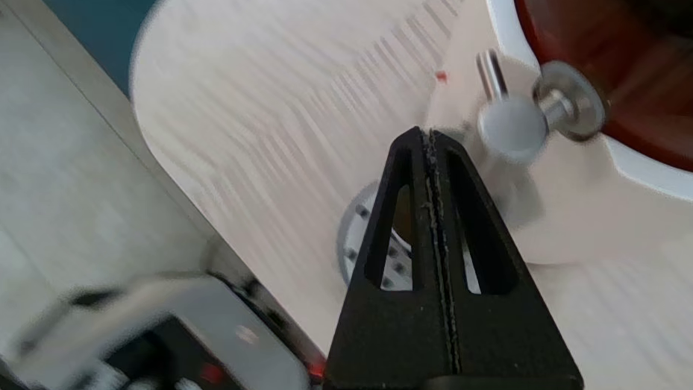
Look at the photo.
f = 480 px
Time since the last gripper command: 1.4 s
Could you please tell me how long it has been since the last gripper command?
1.4 s

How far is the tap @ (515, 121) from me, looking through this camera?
15.5 cm

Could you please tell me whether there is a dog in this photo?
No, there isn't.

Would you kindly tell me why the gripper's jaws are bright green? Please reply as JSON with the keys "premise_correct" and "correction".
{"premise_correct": false, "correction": "The gripper's jaws are black, not bright green."}

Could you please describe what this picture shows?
A gripper points down over a pale, round-edged surface with a metallic fitting and a glossy reddish-brown object at the upper right, while a blurry grey object sits at the lower left above a pale floor.

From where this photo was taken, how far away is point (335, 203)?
42.7 cm

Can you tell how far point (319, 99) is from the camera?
45.2 cm

